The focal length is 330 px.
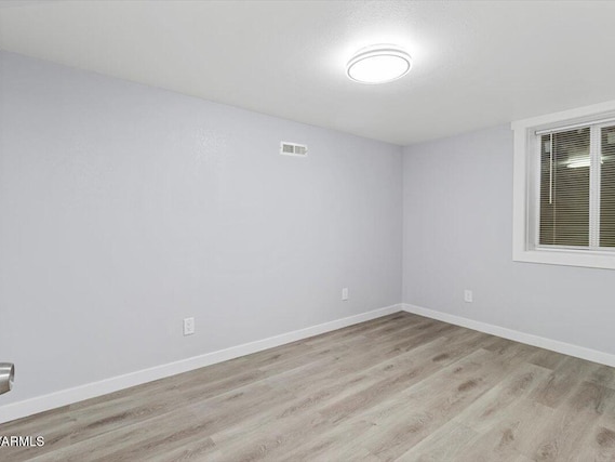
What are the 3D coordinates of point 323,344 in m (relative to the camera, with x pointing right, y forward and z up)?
(0.16, 3.35, -1.15)

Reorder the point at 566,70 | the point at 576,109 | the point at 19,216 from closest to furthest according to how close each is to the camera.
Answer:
the point at 19,216, the point at 566,70, the point at 576,109

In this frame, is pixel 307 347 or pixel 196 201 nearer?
pixel 196 201

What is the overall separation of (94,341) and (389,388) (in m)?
2.16

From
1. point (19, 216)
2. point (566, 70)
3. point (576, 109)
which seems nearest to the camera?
point (19, 216)

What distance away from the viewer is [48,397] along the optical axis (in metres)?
2.09

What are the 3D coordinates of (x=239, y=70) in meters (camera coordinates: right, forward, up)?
(-0.48, 2.30, 1.12)

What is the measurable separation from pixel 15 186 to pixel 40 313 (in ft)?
2.68

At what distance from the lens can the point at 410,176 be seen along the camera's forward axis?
4519 millimetres

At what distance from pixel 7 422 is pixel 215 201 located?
198 cm

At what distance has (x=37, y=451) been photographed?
173 centimetres

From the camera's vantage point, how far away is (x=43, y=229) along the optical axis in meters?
2.08

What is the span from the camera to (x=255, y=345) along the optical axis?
313 cm

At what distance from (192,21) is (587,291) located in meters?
3.83

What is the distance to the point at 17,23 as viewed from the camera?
67.7 inches

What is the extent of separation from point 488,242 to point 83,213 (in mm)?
3878

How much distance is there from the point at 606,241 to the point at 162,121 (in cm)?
404

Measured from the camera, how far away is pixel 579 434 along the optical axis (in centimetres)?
201

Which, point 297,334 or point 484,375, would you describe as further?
point 297,334

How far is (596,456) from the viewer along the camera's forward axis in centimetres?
184

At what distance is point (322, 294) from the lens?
3700mm

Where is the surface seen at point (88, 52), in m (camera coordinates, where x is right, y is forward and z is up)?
(-1.38, 2.01, 1.12)

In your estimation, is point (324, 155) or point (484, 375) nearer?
point (484, 375)
